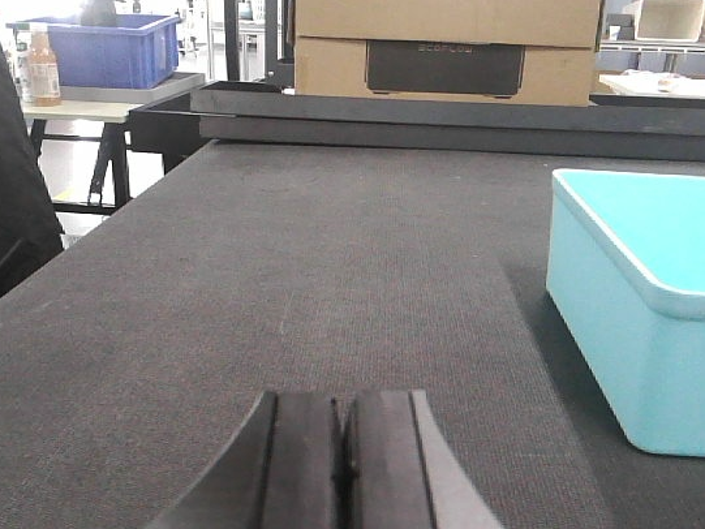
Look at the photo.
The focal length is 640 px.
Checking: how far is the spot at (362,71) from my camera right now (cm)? Close to 100.7 cm.
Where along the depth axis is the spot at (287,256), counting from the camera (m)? It's 0.599 m away.
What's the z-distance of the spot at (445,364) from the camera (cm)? Maybe 43.0 cm.
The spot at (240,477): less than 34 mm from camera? nope
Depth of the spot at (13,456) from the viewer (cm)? Close to 33.1 cm.
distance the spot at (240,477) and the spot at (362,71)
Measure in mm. Roughly 980 mm in a straight line.
